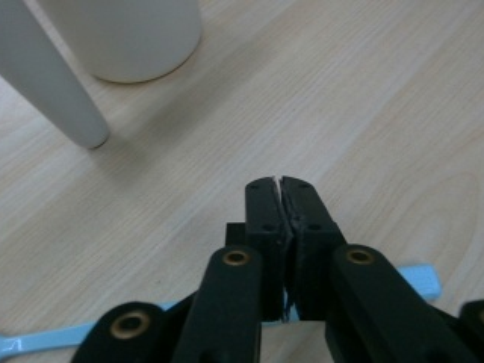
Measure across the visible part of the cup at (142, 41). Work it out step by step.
Real size ≈ 5.9 cm
Opposite edges: (65, 41), (197, 41)
Size in the image = 197 − 65 = 132 px
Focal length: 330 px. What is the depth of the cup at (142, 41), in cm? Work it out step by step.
Depth = focal length × real size / size in the image = 330 × 5.9 / 132 = 14.8 cm
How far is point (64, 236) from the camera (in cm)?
13.6
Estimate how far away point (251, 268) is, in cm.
6.6
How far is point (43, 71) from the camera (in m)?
0.102
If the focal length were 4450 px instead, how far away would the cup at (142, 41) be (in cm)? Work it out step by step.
Depth = focal length × real size / size in the image = 4450 × 5.9 / 132 = 198.9 cm
